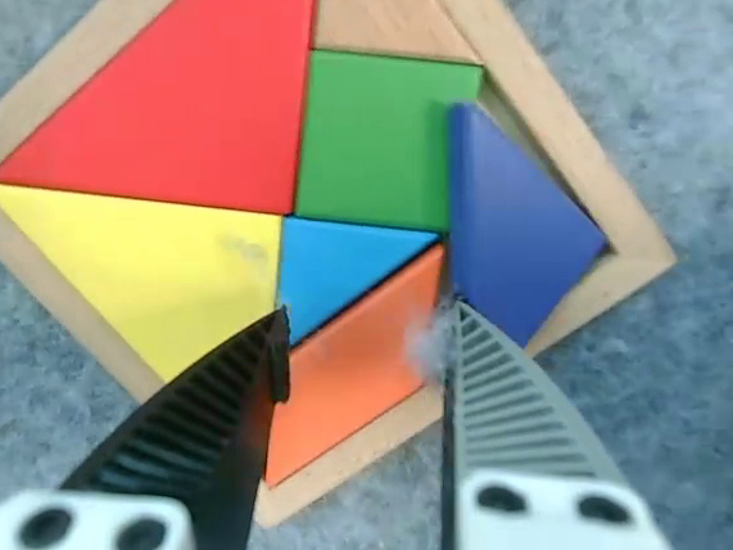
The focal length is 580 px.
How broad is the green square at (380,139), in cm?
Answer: Approximately 3.0 cm.
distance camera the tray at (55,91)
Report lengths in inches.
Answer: Approximately 5.0 in.
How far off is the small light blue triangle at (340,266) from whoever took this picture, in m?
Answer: Approximately 0.130 m.
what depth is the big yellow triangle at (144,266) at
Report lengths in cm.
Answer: Approximately 13.4 cm.
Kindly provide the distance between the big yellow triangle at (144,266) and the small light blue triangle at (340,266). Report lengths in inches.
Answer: Approximately 1.8 in.
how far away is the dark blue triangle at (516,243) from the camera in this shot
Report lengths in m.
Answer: Approximately 0.127 m.
